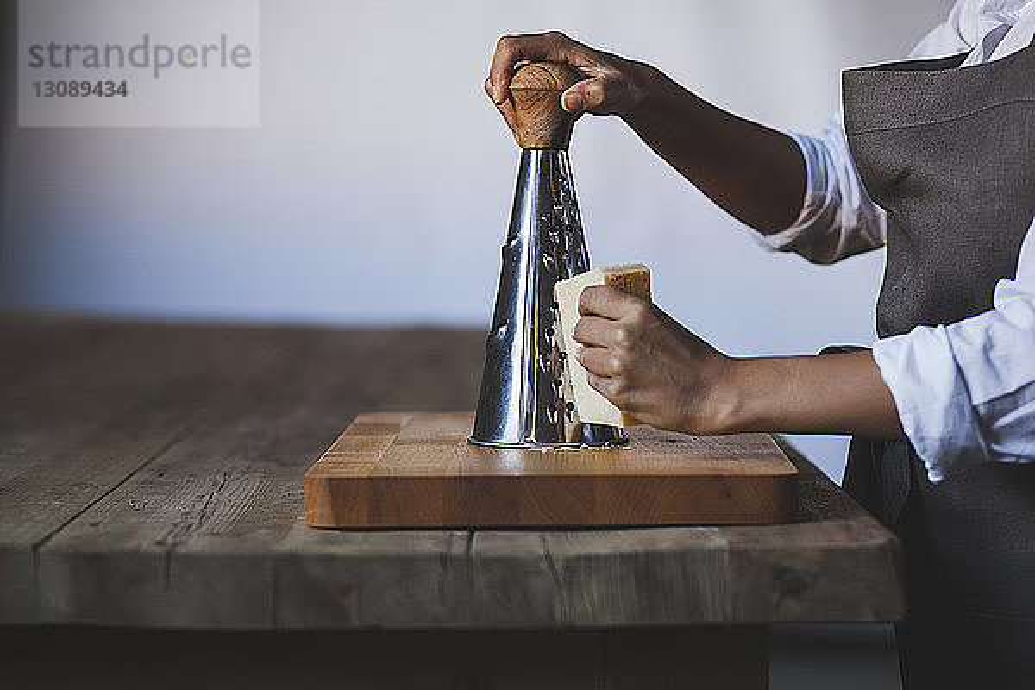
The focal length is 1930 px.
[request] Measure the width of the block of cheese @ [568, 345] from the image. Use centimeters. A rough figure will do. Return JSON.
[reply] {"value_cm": 7}
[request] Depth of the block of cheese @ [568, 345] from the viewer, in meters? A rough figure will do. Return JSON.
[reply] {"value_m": 1.34}
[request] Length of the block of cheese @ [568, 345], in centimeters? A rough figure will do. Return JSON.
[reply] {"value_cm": 11}
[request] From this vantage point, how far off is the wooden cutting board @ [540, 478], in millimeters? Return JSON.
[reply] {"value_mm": 1255}
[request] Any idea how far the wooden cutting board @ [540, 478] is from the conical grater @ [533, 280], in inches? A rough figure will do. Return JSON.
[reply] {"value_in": 9}
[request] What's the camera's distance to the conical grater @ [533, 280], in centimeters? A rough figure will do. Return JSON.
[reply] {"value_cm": 143}
